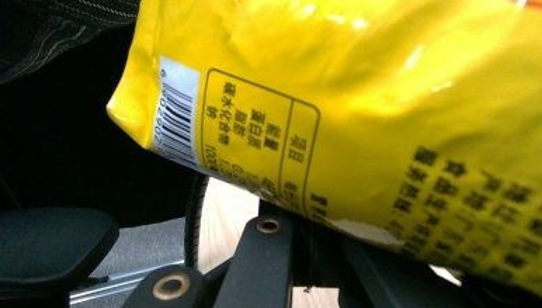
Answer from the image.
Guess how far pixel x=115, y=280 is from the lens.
Approximately 113.8 centimeters.

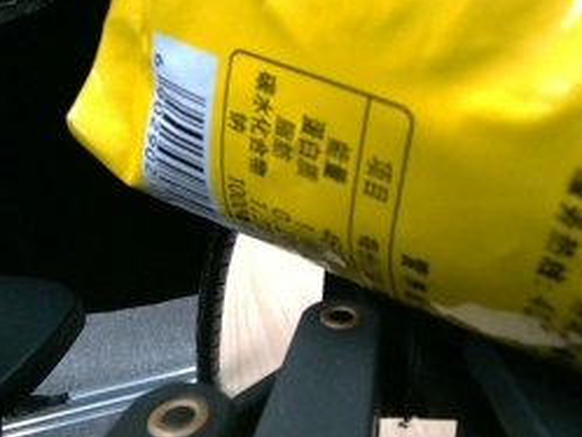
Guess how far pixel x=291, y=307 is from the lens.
Approximately 32.0 centimeters.

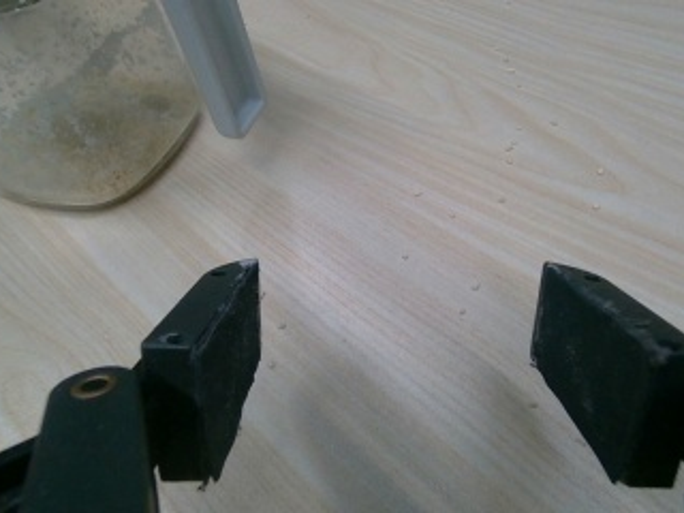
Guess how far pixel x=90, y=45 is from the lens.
Approximately 12.8 centimeters.

